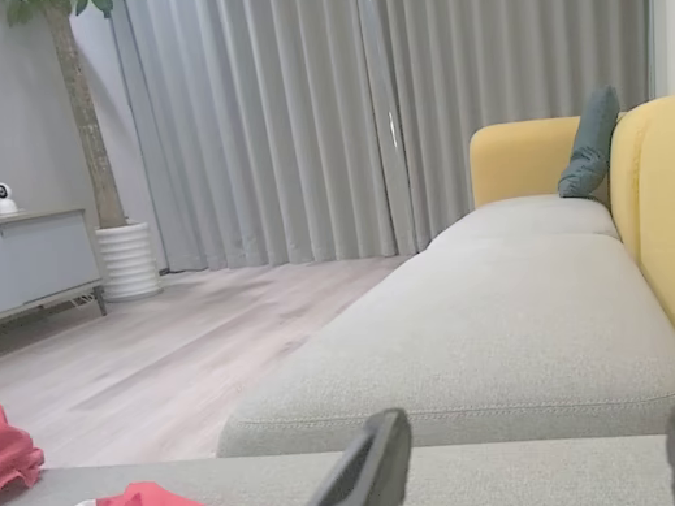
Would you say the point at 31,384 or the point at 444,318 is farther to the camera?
the point at 31,384

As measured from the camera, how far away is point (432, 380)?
2.303ft

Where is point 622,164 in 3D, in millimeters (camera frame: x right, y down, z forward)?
(846, -288, 1879)

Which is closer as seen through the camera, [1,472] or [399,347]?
[1,472]

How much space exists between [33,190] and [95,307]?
1.992 ft

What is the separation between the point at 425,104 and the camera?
3922mm

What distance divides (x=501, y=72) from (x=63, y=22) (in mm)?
2170

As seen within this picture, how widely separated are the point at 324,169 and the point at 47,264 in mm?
1605

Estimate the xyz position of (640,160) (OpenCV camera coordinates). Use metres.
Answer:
(0.732, -0.245, 1.516)

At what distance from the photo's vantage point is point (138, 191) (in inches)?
170.76

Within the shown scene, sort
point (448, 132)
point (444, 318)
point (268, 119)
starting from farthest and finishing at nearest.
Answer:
point (268, 119) > point (448, 132) > point (444, 318)

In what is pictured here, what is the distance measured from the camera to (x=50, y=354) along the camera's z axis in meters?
2.774

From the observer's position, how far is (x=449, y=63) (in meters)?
3.842

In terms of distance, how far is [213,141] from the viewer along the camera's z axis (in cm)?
435.3

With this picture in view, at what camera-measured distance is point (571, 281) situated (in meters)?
1.009

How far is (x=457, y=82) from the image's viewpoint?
384.2 centimetres

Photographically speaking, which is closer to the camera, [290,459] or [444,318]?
[290,459]

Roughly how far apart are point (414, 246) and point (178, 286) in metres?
1.335

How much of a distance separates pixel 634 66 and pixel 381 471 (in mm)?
3924

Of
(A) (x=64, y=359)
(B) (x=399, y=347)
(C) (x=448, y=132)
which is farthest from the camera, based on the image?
(C) (x=448, y=132)

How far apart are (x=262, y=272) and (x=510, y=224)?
8.045 feet

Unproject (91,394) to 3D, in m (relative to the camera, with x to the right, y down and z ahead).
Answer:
(-0.714, 0.433, 2.134)

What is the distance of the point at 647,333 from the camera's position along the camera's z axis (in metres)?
0.741
